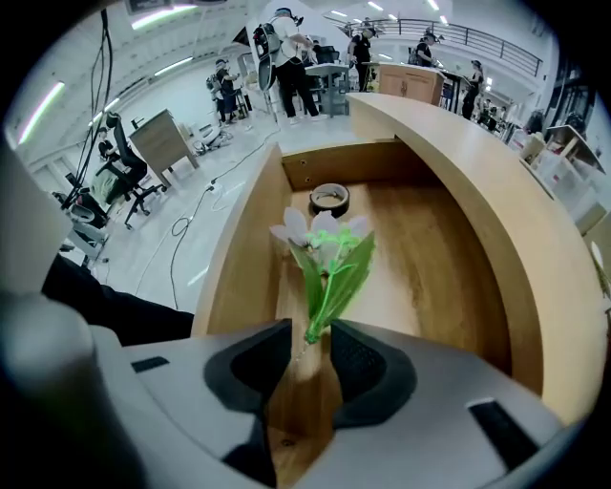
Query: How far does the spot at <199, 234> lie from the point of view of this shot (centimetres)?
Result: 69.8 cm.
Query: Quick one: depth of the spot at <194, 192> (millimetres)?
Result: Roughly 973 mm.
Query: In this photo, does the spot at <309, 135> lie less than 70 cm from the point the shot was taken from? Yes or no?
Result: No
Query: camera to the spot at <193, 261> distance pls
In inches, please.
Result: Roughly 23.8 in.
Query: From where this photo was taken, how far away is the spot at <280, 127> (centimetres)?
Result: Depth: 160.0 cm.
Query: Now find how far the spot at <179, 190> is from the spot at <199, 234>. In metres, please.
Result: I get 0.859 m.
